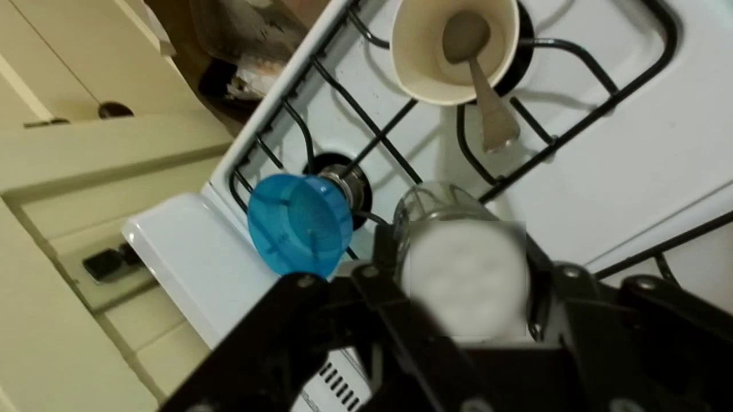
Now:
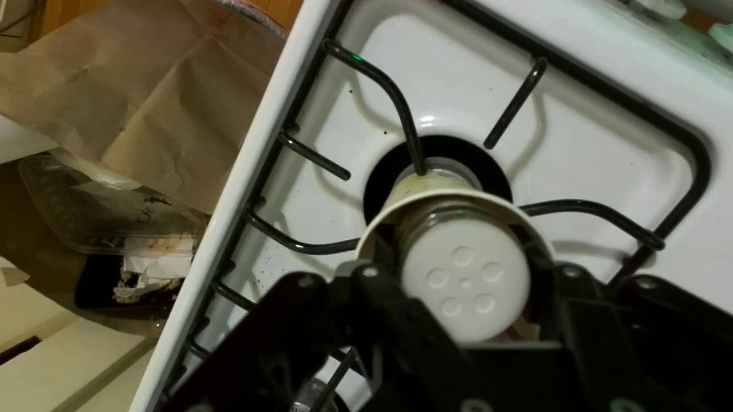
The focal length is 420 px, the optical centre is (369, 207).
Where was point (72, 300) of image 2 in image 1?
[197, 84]
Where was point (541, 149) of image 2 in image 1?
[565, 14]
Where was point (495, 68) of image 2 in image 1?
out of view
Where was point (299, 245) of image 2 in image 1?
[374, 38]
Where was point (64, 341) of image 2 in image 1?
[182, 117]
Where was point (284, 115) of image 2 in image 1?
out of view
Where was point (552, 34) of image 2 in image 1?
out of view
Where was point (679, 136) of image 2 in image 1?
[661, 16]
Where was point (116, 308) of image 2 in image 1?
[225, 100]
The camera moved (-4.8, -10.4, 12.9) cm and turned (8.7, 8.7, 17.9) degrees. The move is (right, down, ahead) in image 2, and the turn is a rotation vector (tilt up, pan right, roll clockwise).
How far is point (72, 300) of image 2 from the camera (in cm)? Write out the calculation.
In image 1: (197, 84)
Lens distortion: small
Corrected for the turn = (197, 84) rotated by (-8.7, -8.7, -17.9) degrees = (101, 214)
Shift in y = 214 - 300 = -86 px
Pixels from centre = 214 - 207 = 7 px
Depth = (focal length · move down - pixels from centre · move ahead) / shift = (420 · (-10.4) - 7 · 12.9) / (-86) = (-4368 - 90.3) / (-86) = -4458.3 / (-86) = 51.8 cm
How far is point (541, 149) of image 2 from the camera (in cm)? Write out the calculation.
In image 1: (565, 14)
Lens distortion: small
Corrected for the turn = (565, 14) rotated by (-8.7, -8.7, -17.9) degrees = (433, 57)
Shift in x = 433 - 541 = -108 px
Pixels from centre = 433 - 369 = 64 px
Depth = (focal length · move right - pixels from centre · move ahead) / shift = (420 · (-4.8) - 64 · 12.9) / (-108) = (-2016 - 825.6) / (-108) = -2841.6 / (-108) = 26.3 cm
